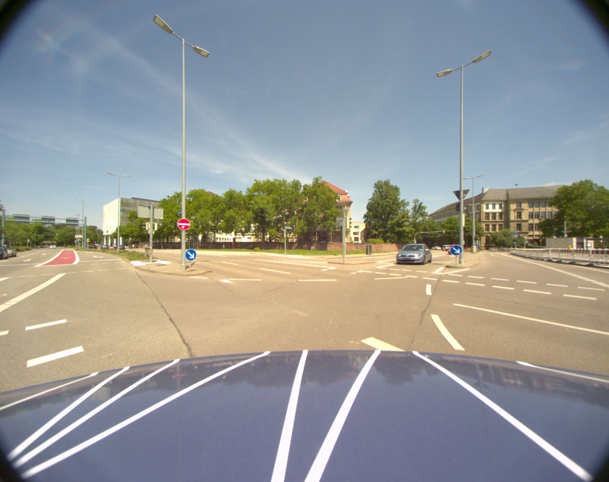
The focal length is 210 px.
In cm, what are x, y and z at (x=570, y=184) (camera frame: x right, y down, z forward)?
(7730, -1713, 6244)

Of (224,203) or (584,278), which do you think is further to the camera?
(224,203)

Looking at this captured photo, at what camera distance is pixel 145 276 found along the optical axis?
1107 cm

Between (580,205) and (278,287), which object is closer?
(278,287)

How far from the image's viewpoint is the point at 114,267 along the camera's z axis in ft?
50.1

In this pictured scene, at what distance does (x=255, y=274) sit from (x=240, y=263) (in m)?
6.14

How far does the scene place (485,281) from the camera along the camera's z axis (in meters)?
8.37

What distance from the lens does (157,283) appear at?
915 centimetres

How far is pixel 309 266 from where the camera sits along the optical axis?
45.1ft

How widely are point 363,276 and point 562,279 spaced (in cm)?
811

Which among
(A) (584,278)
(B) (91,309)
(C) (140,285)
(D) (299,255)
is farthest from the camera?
(D) (299,255)

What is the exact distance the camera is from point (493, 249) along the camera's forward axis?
242 ft

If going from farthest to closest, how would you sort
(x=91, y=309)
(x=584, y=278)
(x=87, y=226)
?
(x=87, y=226) > (x=584, y=278) > (x=91, y=309)

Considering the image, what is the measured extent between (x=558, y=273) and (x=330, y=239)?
191 ft

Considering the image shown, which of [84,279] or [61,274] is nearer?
[84,279]

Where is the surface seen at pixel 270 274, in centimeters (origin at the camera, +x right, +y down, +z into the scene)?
(-179, 157, 1100)

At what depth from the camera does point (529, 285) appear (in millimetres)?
7606

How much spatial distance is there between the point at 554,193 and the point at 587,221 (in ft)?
43.5

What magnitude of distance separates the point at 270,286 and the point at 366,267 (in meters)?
7.39

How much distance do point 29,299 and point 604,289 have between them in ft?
61.1

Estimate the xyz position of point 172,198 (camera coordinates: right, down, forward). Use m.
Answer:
(-43.43, -14.44, 69.63)

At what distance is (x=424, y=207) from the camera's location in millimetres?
62298

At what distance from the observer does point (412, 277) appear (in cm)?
948
